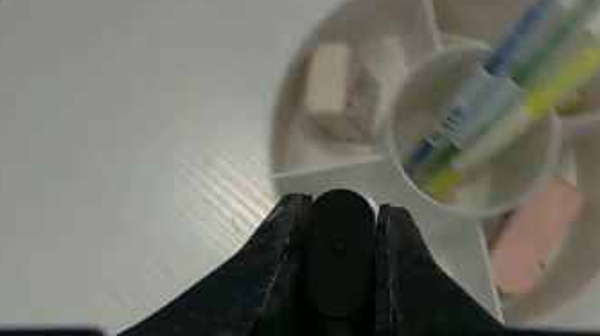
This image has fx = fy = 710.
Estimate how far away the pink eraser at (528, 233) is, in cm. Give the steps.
Actual span ≈ 2.3 cm
Endpoints: (506, 220), (556, 249)
Span in the image = √((556 - 506)² + (249 - 220)²) = 58 px
Distance = focal length · actual span / span in the image = 710 · 2.3 / 58 = 28.2 cm
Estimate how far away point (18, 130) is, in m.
0.353
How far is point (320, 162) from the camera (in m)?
0.285
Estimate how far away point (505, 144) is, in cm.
27.0
